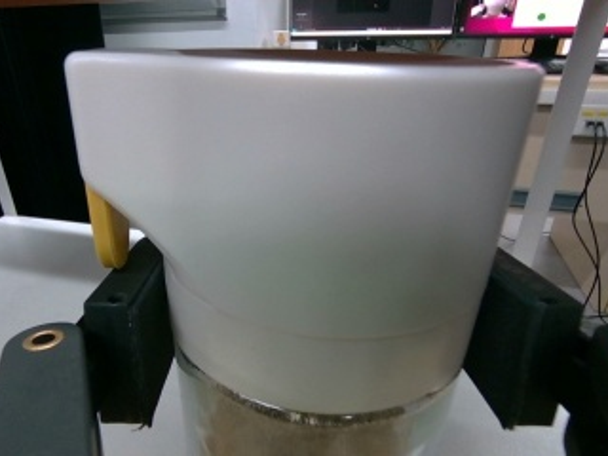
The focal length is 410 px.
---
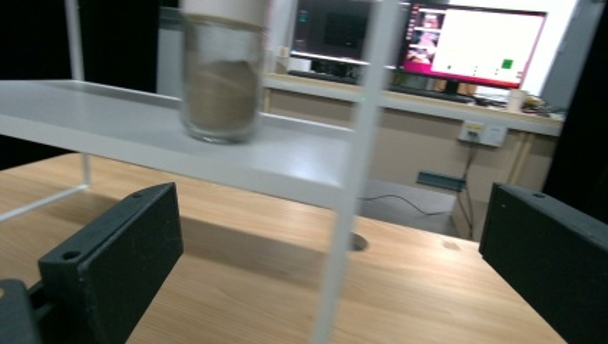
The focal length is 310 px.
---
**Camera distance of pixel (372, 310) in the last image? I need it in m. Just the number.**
0.26

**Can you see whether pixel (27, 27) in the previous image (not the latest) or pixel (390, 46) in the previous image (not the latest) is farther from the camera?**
pixel (390, 46) in the previous image (not the latest)

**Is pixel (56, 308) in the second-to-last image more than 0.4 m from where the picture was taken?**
no

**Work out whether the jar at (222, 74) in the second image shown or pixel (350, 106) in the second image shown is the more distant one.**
pixel (350, 106) in the second image shown

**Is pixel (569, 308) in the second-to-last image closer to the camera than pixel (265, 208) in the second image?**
yes

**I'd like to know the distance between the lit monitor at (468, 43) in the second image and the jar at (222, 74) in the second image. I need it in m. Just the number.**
1.63

